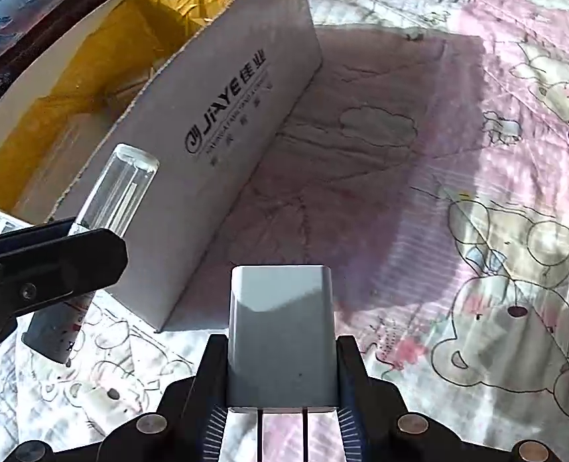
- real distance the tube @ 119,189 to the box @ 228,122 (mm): 144
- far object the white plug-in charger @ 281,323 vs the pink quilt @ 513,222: pink quilt
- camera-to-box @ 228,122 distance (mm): 270
